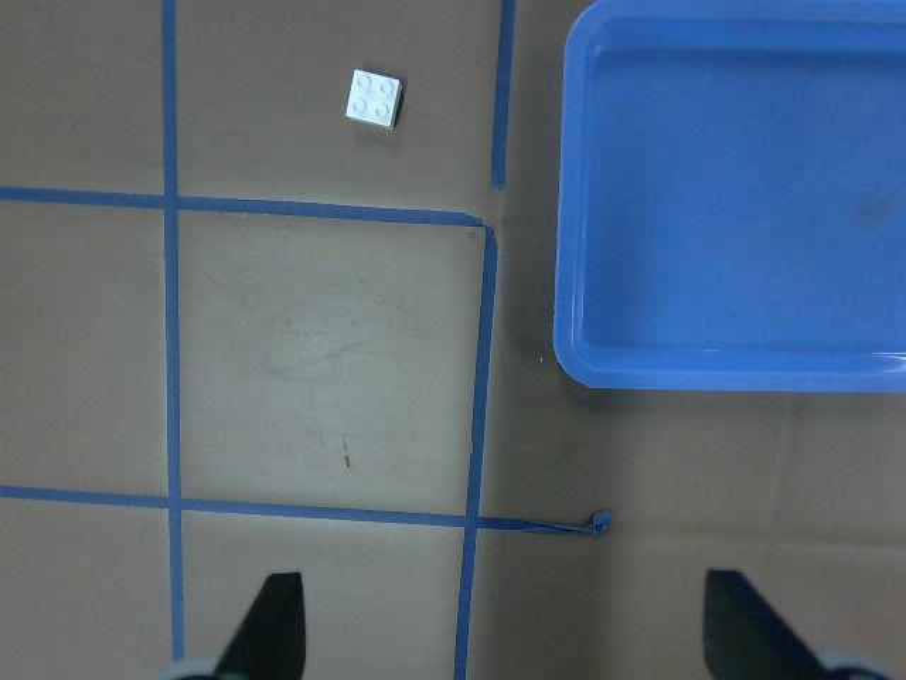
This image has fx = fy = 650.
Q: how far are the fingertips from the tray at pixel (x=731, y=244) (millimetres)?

397 mm

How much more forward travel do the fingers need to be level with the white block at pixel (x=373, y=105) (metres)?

0.32 m

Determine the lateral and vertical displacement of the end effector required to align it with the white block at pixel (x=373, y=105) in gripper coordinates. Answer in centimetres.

left by 7 cm and up by 19 cm

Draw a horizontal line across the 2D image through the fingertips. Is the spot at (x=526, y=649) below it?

yes

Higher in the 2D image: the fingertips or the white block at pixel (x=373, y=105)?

the white block at pixel (x=373, y=105)

